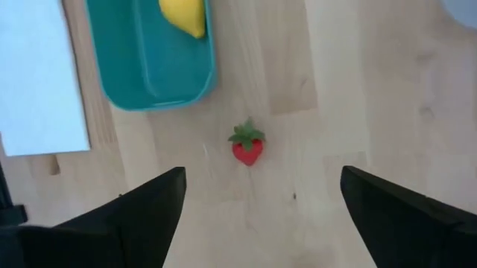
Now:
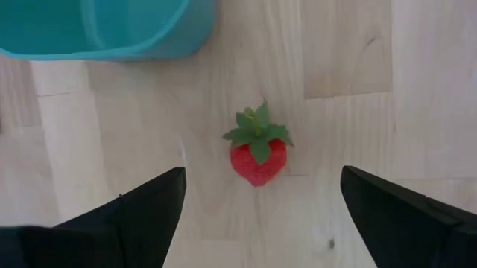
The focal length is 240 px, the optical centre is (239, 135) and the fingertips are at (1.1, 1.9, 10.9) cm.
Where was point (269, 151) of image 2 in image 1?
[252, 145]
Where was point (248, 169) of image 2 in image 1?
[242, 156]
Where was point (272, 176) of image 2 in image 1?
[256, 159]
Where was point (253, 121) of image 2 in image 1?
[243, 130]
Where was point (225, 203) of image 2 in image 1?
[231, 178]
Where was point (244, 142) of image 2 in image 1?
[239, 142]
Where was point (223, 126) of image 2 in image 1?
[227, 134]
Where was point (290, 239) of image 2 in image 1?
[271, 195]
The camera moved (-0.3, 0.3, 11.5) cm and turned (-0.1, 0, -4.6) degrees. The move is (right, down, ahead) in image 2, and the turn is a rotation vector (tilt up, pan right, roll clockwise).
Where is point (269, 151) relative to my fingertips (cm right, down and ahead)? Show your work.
Match in image 1: (252, 145)
Lens distortion: small
Without the rotation = (252, 145) rotated by (0.1, 0, 4.6) degrees = (251, 146)
Parallax in x = 251 - 269 = -18 px
Pixels from centre = 251 - 239 = 12 px
Depth = (focal length * move right - pixels from centre * move ahead) / parallax = (240 * (-0.3) - 12 * 11.5) / (-18) = (-72 - 138) / (-18) = -210 / (-18) = 11.7 cm
Right of the camera = (x - centre x) * depth / focal length = (269 - 239) * 11.7 / 240 = 1.5 cm
Down from the camera = (y - centre y) * depth / focal length = (151 - 135) * 11.7 / 240 = 0.8 cm
Offset = (right, down, depth) - fingertips = (1.5, 0.8, 11.7) - (1.1, 1.9, 10.9) = (0.4, -1.1, 0.8) cm
Between the fingers? maybe
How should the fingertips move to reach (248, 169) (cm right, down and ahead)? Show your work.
Match in image 1: (242, 156)
Lens distortion: small, but the parallax is too slight for a reliable depth
Estimated depth ≈ 12.3 cm
Right of the camera = (x - centre x) * depth / focal length = (248 - 239) * 12.3 / 240 = 0.5 cm
Down from the camera = (y - centre y) * depth / focal length = (169 - 135) * 12.3 / 240 = 1.7 cm
Offset = (right, down, depth) - fingertips = (0.5, 1.7, 12.3) - (1.1, 1.9, 10.9) = (-0.6, -0.2, 1.4) cm
Between the fingers? maybe
